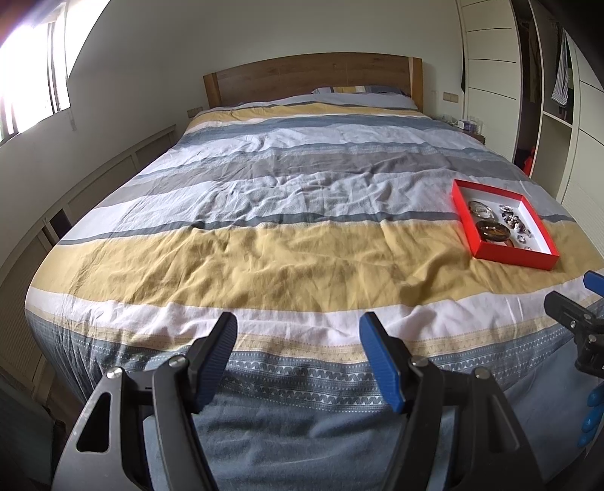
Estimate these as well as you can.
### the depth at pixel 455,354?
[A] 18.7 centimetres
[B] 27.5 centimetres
A

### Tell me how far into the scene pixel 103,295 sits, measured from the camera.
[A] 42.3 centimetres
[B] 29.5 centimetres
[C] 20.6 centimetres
B

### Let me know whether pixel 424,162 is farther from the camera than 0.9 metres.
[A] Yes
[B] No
B

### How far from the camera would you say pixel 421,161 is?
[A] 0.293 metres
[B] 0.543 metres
B

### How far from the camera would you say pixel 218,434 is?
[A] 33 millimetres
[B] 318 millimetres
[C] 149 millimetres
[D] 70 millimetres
C

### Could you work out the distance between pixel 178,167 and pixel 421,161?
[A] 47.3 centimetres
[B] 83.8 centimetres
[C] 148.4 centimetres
B

